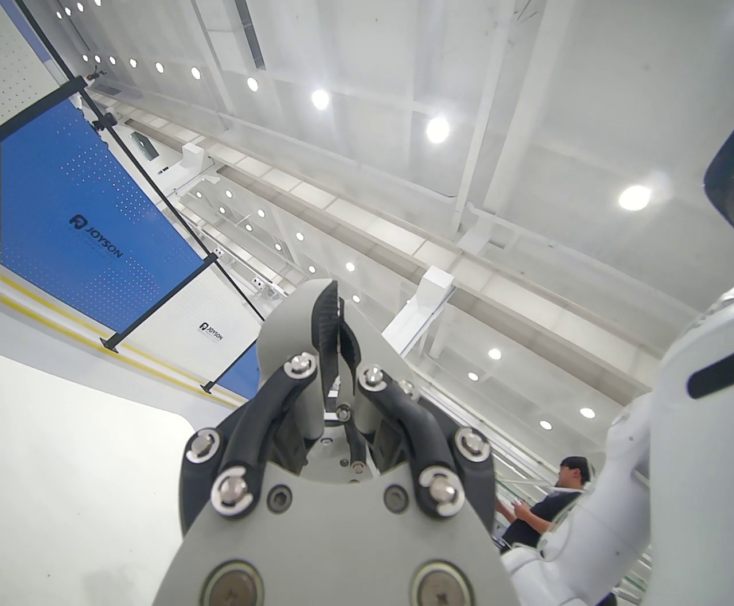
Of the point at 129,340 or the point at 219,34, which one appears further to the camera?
the point at 219,34

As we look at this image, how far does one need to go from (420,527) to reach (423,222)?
25.883 feet

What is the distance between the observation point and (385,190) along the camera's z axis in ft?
24.00

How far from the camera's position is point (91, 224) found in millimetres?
1633

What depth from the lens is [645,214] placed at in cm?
432.3

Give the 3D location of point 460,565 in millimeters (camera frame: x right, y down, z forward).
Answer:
(26, 59, 58)

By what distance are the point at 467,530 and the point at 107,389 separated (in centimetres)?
219.4

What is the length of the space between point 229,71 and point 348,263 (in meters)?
6.01

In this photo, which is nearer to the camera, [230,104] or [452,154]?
[452,154]

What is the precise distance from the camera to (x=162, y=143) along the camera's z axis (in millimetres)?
9681

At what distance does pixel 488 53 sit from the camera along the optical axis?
4289 millimetres

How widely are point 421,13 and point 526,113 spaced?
2465 millimetres

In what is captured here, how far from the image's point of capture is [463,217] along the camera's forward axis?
22.188ft

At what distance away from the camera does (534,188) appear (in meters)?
5.21

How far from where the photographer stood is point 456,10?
13.254ft

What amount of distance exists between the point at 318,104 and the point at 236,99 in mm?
2972

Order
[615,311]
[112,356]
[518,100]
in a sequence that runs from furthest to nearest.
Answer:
[615,311]
[518,100]
[112,356]

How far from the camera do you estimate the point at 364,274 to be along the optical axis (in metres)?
8.04

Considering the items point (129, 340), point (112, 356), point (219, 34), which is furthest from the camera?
point (219, 34)

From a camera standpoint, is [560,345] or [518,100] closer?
[518,100]

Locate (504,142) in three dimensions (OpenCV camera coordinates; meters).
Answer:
(3.016, -3.147, 5.078)

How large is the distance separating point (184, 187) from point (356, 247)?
20.707 ft

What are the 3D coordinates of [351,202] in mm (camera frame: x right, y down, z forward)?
(115, -2952, 7764)
